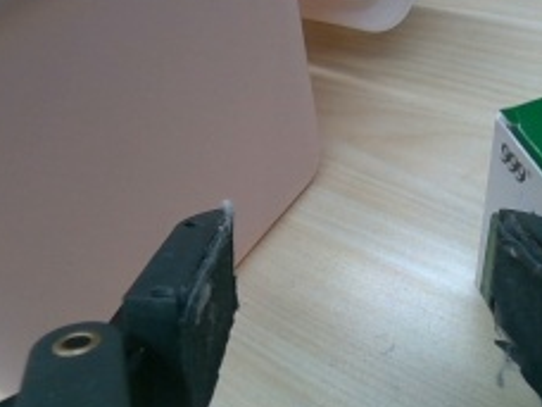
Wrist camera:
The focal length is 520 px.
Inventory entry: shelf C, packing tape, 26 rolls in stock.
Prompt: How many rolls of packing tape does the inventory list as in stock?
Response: The inventory lists 26 rolls of packing tape in stock.

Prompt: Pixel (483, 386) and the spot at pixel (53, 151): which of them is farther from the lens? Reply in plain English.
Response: It would be pixel (483, 386).

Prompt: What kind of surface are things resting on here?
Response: They are on a light surface with a wood-grain look.

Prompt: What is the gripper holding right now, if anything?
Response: Nothing that I can see.

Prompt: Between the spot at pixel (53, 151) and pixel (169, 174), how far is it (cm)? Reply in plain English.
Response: Roughly 3.7 cm.

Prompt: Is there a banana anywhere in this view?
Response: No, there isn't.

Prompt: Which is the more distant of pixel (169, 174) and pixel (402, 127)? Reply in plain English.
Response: Pixel (402, 127) lies farther out.

